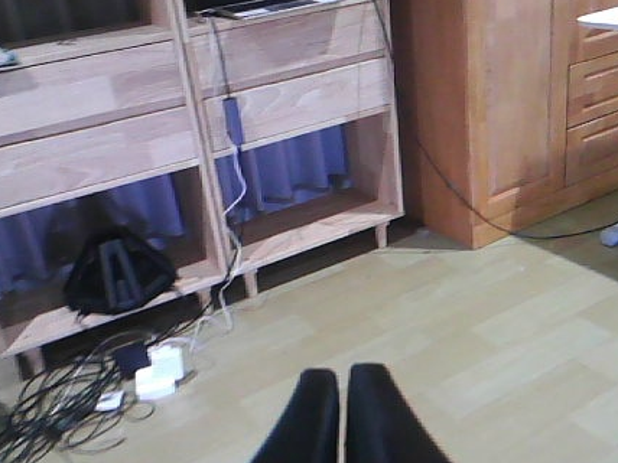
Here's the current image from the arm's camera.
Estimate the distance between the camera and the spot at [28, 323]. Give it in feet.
That's 6.0 feet.
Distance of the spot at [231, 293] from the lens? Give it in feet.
The depth is 6.8 feet.
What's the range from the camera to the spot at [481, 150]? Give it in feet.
About 6.6 feet from the camera.
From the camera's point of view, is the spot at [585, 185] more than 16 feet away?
nope
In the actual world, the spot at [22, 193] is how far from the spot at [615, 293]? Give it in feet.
About 4.8 feet apart.
